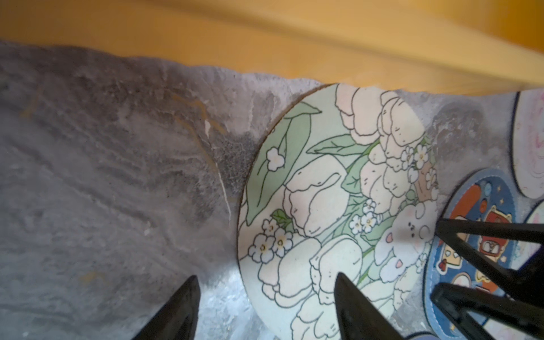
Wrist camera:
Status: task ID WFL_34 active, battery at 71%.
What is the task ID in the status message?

It's WFL_34.

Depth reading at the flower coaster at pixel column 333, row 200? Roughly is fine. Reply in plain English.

Somewhere near 5 inches.

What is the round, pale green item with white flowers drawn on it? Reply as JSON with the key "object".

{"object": "coaster"}

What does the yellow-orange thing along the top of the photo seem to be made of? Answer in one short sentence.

It seems to be made of plastic.

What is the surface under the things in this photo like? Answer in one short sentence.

It is a grey, mottled surface that looks like stone or concrete.

